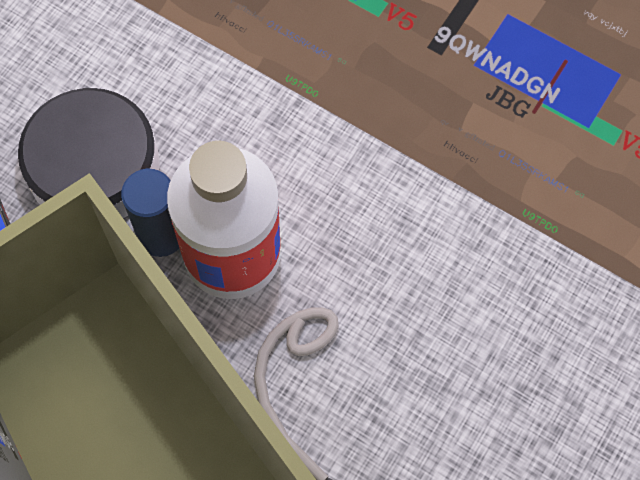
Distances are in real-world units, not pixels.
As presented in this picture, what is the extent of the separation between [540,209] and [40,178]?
0.96 meters

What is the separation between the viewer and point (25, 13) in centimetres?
77.7

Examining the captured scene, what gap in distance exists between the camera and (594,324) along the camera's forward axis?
70.6 cm

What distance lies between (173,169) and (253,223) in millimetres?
138

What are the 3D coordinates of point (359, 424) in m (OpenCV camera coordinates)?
(0.024, 0.111, 0.682)

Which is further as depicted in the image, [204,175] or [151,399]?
[151,399]

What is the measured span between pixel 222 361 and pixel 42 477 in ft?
0.55

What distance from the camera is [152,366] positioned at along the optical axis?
2.261 feet

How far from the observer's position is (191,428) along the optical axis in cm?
67.6

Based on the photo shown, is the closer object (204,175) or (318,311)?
(204,175)

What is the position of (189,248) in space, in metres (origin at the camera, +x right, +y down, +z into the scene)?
(-0.074, 0.005, 0.641)

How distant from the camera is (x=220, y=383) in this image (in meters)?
0.60

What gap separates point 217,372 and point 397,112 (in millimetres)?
1048

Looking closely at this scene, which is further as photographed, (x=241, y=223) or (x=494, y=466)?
(x=494, y=466)

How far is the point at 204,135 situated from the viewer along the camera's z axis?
747 mm

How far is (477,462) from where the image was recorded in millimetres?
675

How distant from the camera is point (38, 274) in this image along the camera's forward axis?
649 millimetres
